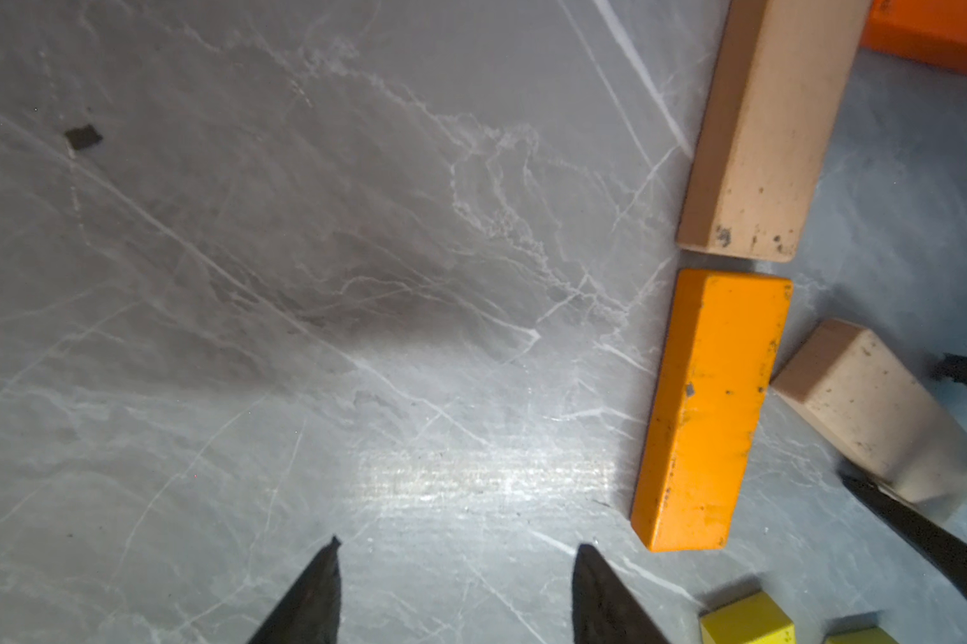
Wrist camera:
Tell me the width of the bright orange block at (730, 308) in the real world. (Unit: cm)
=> 3.1 cm
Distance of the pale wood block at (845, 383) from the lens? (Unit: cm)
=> 13.4 cm
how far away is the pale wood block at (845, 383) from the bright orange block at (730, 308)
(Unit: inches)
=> 2.0 in
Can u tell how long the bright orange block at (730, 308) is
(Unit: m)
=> 0.086 m
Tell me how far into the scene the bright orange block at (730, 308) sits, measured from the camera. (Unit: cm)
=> 12.2 cm
